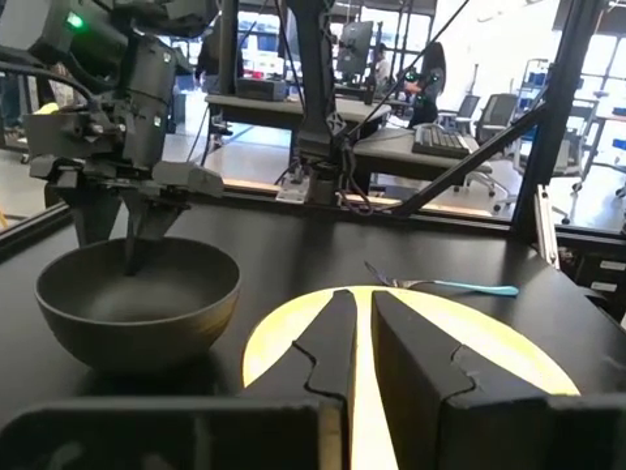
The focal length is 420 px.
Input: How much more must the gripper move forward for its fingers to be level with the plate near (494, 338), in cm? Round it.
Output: 25 cm or so.
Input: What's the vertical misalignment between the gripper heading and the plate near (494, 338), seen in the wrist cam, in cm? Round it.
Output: 17 cm down in the tool frame.
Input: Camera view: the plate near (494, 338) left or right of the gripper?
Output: Hmm, right.
